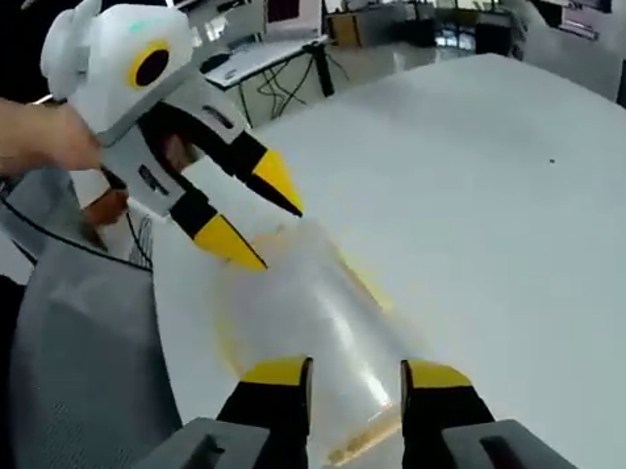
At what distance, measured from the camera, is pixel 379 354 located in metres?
0.216

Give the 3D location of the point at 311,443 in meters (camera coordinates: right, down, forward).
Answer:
(-0.008, 0.168, 0.179)

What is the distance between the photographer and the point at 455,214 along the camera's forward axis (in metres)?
0.290

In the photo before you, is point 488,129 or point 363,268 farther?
point 488,129

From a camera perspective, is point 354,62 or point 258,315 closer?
point 258,315

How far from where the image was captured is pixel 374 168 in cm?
38.4

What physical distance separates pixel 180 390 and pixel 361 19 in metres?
4.955

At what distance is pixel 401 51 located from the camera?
3366 millimetres

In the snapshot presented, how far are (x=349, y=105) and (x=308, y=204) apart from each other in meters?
0.324

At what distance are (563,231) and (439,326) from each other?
198 millimetres

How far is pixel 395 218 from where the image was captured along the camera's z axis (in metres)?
0.312

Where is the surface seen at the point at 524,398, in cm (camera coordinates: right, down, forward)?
(16.4, 13.4, 14.6)

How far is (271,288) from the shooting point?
11.54 inches

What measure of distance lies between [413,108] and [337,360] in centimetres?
48.8

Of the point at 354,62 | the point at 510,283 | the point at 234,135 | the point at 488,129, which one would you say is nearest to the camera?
the point at 234,135

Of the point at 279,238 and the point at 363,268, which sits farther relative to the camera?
the point at 279,238

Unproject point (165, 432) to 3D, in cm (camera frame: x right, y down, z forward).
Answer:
(-17.1, 21.2, 21.4)

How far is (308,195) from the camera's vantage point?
38.2 cm

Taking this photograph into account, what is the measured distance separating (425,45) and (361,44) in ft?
3.530

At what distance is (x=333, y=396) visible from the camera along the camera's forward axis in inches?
7.99

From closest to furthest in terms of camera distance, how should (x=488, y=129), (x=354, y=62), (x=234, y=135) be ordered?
(x=234, y=135)
(x=488, y=129)
(x=354, y=62)

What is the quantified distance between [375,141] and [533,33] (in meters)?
1.131

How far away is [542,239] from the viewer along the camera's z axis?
231mm
